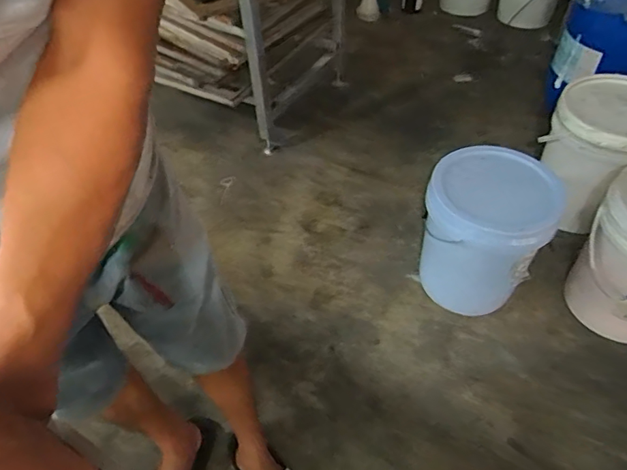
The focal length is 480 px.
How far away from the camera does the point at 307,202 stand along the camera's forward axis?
147.0 cm

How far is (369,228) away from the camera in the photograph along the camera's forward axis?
1.392m

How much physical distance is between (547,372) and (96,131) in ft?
3.630

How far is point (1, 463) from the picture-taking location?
0.226 meters

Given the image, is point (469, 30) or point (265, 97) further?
point (469, 30)

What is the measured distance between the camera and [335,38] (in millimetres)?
1739

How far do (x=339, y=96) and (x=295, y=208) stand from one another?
1.780 ft

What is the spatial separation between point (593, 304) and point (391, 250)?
1.658 feet

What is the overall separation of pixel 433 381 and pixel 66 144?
3.280 feet

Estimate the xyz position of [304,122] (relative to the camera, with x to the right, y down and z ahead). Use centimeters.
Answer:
(-3.3, -40.1, 169.7)

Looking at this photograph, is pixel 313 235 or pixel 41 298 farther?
pixel 313 235

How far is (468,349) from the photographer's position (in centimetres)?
114.1

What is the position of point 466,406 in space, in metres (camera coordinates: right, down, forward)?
(0.344, 0.387, 1.072)

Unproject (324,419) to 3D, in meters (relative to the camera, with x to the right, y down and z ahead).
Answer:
(0.024, 0.413, 1.066)

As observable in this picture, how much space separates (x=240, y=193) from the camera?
5.018 ft

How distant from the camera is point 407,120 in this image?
69.87 inches

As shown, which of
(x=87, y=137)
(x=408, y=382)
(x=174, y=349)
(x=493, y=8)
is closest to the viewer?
(x=87, y=137)

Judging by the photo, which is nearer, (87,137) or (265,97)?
(87,137)

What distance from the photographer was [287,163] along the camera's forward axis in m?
1.603

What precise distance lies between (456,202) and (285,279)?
525mm

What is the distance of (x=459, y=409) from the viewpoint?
3.510 ft

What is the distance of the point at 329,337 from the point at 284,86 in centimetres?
84.8

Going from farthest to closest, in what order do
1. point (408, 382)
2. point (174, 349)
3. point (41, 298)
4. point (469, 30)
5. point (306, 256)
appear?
point (469, 30) → point (306, 256) → point (408, 382) → point (174, 349) → point (41, 298)
